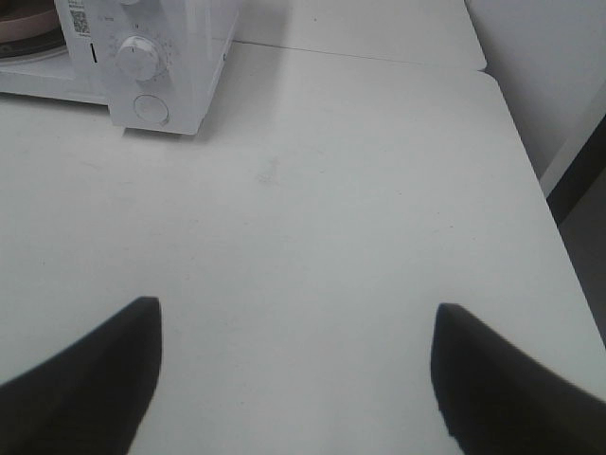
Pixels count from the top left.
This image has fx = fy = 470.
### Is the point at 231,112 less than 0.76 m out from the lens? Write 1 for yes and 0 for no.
1

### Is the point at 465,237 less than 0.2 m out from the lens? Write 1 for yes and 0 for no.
0

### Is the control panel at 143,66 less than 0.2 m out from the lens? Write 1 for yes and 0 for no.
0

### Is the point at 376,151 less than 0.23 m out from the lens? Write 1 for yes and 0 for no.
0

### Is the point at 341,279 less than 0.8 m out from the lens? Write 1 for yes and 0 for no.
1

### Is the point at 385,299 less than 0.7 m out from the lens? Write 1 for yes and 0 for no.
1

